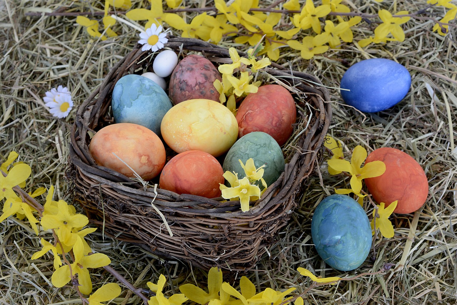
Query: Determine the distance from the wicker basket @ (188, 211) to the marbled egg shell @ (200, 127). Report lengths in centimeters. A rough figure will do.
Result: 8 cm
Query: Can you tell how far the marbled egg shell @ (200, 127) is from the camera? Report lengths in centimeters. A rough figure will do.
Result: 43 cm
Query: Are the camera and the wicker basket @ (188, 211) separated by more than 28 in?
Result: nope
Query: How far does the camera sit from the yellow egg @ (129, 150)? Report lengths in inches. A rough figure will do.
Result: 16 in
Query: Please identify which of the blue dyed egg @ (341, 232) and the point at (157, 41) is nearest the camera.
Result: the blue dyed egg @ (341, 232)
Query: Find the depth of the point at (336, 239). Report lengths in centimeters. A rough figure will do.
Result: 42 cm
